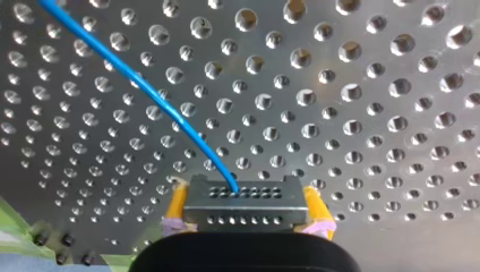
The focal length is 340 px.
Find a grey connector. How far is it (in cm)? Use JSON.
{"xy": [247, 211], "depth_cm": 12.0}
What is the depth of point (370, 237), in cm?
22.1
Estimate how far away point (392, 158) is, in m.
0.178
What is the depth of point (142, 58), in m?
0.161
